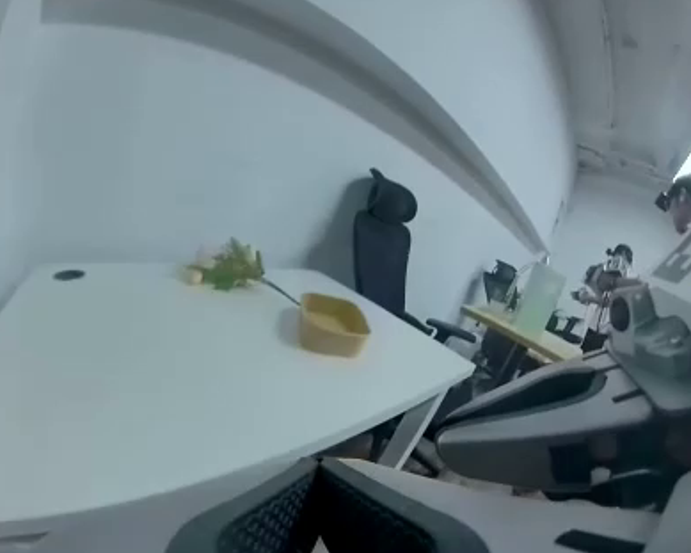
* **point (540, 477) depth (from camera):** 81 mm.
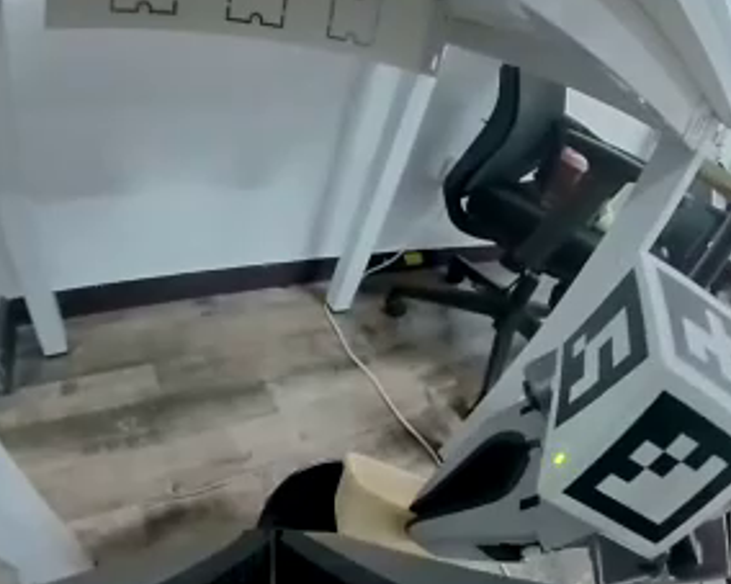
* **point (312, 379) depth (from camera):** 873 mm.
